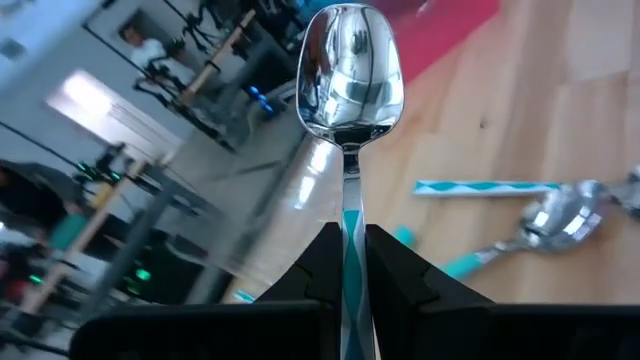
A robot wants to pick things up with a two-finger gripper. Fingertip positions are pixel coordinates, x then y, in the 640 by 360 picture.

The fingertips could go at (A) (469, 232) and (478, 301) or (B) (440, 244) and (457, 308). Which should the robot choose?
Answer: A

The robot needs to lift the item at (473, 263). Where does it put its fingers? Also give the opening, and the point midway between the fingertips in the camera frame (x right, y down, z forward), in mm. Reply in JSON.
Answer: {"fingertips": [[466, 242], [479, 288]], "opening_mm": 37, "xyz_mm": [106, 58, 229]}

